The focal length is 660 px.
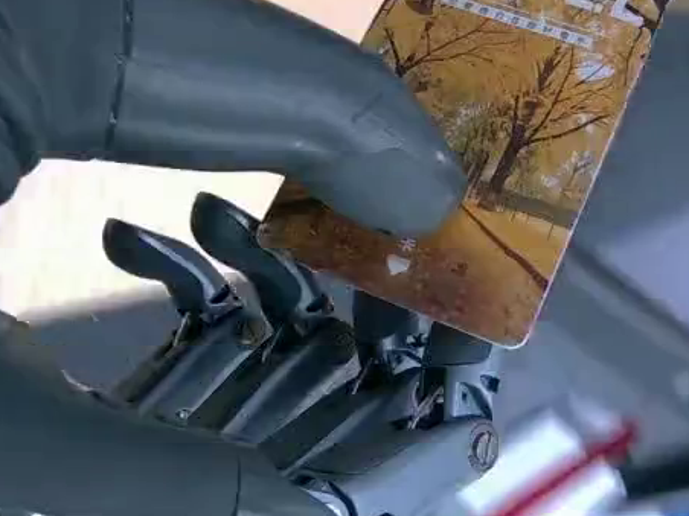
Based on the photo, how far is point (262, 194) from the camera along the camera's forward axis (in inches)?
16.26

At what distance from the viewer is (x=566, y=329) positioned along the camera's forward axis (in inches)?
54.08

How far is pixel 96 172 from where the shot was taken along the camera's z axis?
0.331 m

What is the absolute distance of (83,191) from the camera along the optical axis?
0.333 metres

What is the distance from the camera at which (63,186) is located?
32.6 cm

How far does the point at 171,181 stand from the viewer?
361mm

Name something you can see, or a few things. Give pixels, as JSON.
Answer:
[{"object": "autumn-printed hotel card", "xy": [490, 131]}]
